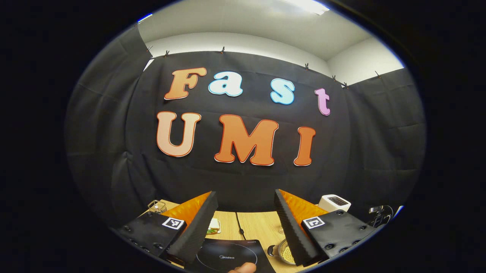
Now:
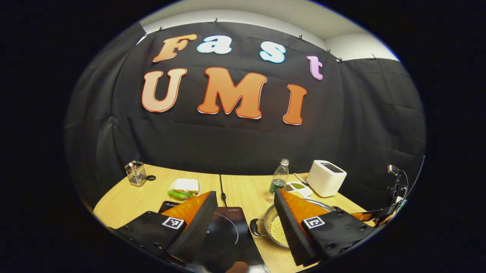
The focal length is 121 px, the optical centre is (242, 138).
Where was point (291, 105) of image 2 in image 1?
[301, 147]
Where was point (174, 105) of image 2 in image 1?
[190, 152]
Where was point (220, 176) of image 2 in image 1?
[236, 213]
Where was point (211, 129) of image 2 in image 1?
[227, 175]
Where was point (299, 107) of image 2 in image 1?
[309, 148]
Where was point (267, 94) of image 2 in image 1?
[279, 140]
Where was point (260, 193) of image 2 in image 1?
[273, 227]
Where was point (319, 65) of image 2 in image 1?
[327, 98]
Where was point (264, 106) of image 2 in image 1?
[276, 152]
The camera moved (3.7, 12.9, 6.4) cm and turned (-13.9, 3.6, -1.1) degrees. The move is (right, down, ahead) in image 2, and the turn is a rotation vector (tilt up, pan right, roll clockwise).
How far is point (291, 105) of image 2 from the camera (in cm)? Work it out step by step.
Match in image 1: (301, 147)
Lens distortion: too large to triangulate
Depth ≈ 68.4 cm
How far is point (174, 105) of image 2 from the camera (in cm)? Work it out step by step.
Match in image 1: (190, 152)
Lens distortion: too large to triangulate
Depth ≈ 57.8 cm
